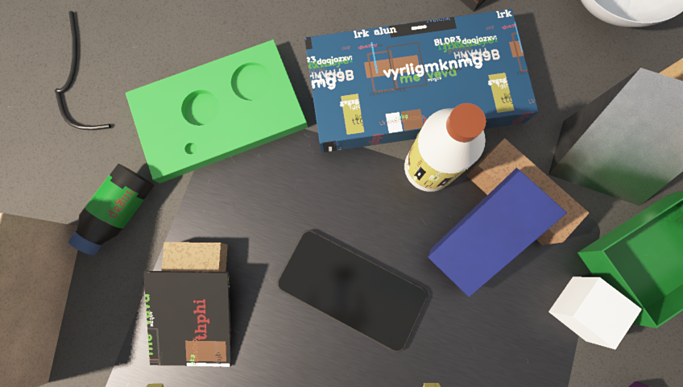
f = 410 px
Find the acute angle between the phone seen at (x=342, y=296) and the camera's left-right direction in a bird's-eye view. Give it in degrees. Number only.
27

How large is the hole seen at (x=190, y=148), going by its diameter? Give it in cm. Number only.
1.4

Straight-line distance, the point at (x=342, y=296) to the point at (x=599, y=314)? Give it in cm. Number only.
25.9

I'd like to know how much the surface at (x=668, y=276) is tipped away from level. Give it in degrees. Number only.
0

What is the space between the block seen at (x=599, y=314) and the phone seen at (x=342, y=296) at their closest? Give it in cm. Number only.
13.6

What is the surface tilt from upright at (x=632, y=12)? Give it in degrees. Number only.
52

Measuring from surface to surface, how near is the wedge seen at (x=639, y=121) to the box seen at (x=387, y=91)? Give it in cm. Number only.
4.3

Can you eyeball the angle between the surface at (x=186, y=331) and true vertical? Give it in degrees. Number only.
70

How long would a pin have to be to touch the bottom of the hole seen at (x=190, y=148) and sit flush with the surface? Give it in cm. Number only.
0.6

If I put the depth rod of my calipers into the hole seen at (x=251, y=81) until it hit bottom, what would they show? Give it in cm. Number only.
0.7

